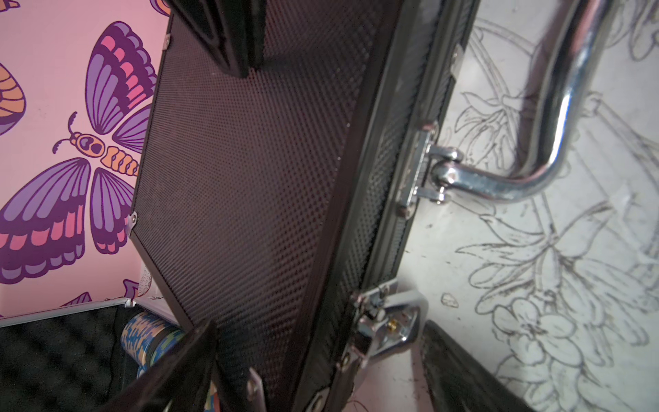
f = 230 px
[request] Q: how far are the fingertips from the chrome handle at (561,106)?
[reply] Roughly 12 cm
